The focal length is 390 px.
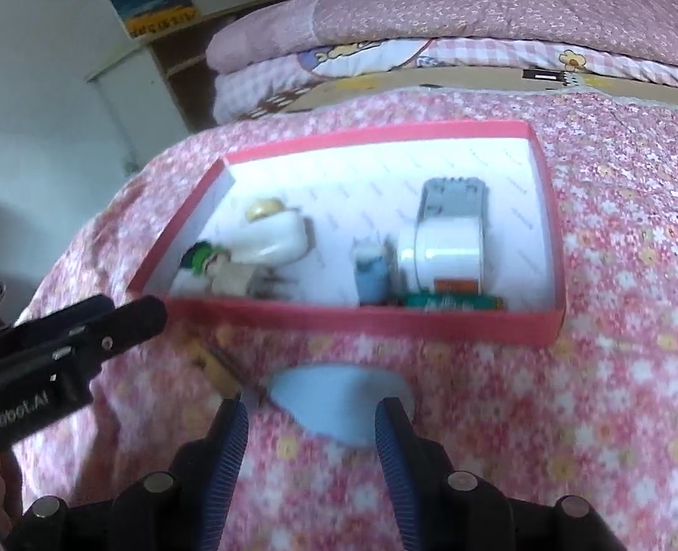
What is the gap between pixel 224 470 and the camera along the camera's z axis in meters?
0.082

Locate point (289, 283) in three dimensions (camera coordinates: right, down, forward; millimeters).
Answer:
(-31, 5, 245)

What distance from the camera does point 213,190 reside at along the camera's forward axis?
0.344 metres

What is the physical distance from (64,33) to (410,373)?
173.1 centimetres

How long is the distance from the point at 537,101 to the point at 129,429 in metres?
0.523

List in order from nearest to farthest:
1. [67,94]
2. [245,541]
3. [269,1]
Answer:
[245,541]
[67,94]
[269,1]

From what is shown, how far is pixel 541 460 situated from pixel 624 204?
18.6cm

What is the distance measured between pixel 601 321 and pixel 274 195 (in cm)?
26.6

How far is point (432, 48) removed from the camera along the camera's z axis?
608mm

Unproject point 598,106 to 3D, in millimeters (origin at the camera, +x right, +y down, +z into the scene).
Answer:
(313, -210, 359)

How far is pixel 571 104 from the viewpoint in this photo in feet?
1.241

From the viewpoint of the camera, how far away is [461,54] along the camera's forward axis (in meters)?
0.594

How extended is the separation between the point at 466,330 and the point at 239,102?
0.800 metres

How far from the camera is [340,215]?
282 mm

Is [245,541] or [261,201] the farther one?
[261,201]

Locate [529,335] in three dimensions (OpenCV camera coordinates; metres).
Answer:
(0.092, 0.027, 0.169)

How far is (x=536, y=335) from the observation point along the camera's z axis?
167 mm

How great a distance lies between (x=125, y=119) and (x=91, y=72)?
0.879ft

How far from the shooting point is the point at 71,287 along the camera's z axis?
337mm

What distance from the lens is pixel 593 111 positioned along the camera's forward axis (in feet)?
1.143

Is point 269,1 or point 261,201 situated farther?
point 269,1

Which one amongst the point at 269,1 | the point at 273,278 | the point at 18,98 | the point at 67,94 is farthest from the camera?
the point at 269,1

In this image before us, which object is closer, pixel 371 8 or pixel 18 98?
pixel 371 8
